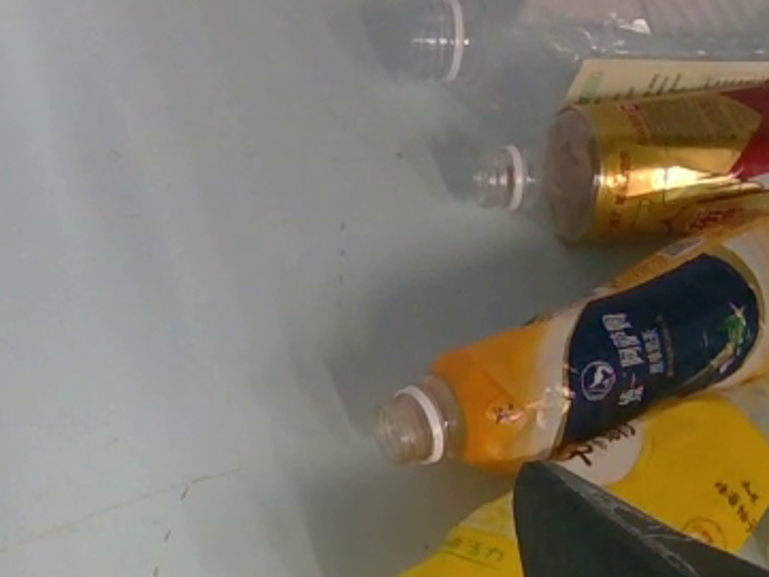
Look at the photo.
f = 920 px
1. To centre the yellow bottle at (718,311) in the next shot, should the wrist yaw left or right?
right
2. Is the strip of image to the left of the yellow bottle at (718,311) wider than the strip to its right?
yes
